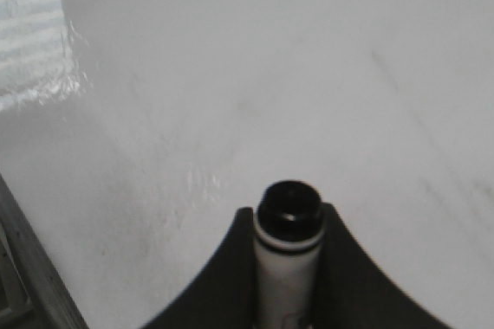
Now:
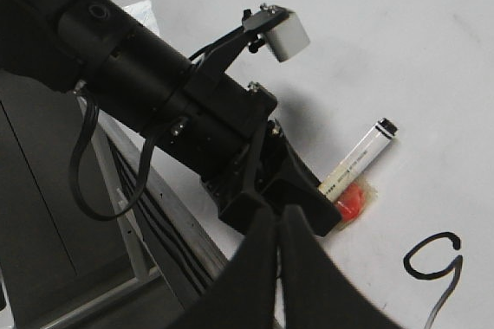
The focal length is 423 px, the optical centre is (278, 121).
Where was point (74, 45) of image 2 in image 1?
moved
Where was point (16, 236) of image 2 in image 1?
out of view
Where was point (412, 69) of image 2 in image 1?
[325, 110]
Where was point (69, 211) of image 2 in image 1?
out of view
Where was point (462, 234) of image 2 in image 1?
hidden
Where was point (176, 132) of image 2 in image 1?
moved
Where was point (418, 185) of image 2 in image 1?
hidden
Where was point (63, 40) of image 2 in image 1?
moved
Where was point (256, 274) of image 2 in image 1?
on the gripper
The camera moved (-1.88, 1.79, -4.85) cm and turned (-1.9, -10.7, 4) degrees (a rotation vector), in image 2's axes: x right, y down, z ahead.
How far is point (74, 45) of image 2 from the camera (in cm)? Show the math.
Same point in image 1: it moved, so can't triangulate
Depth by eye ≈ 23.7 cm
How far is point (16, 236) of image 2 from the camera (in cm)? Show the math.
Same point in image 1: out of view, so can't triangulate
Depth by eye ≈ 105.4 cm
